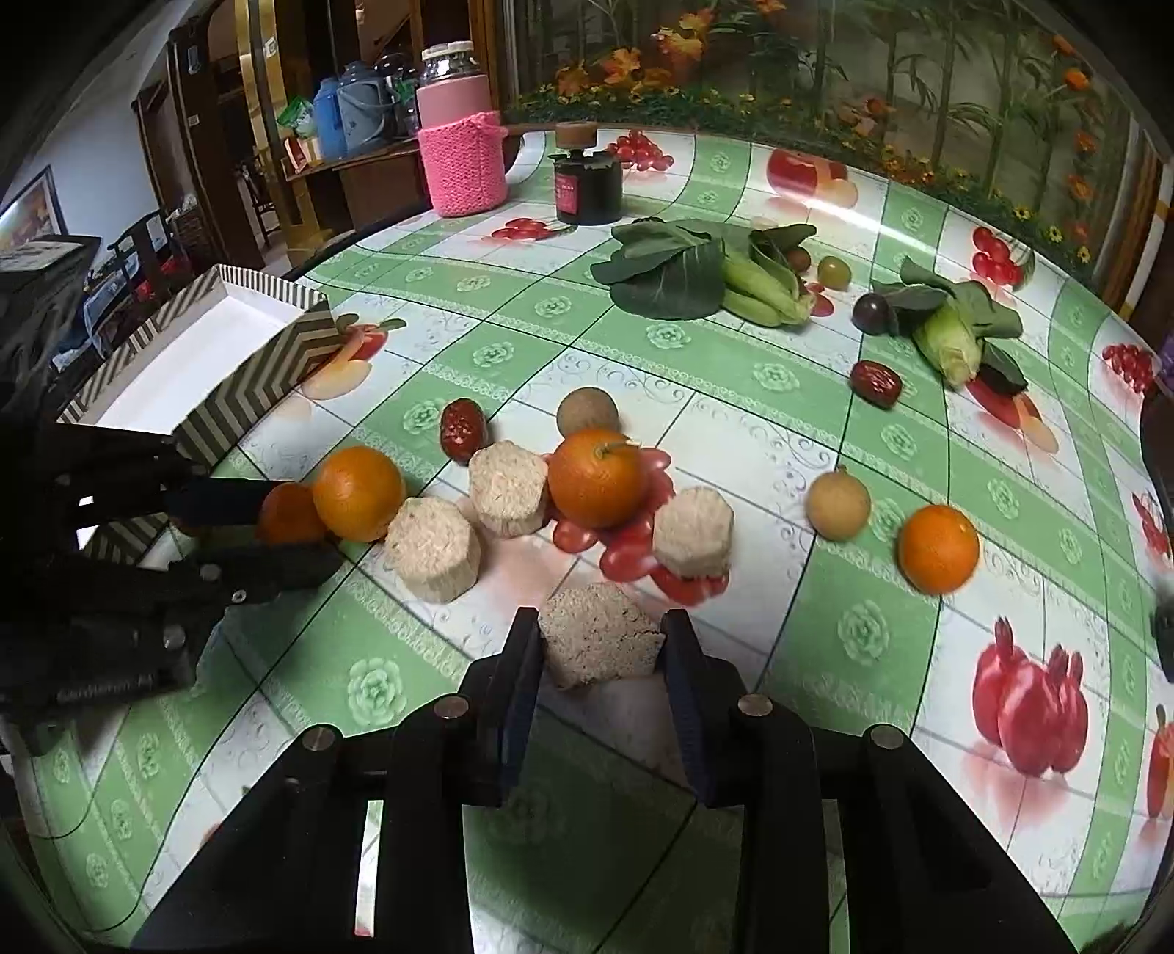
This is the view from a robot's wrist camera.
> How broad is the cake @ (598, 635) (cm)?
2.9 centimetres
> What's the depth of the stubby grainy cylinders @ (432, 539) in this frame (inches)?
5.1 inches
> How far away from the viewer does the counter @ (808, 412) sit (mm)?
185 millimetres
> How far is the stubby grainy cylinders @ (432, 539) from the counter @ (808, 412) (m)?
0.163 metres
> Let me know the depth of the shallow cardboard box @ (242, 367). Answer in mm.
168 millimetres
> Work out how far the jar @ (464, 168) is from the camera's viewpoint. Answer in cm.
31.4 centimetres
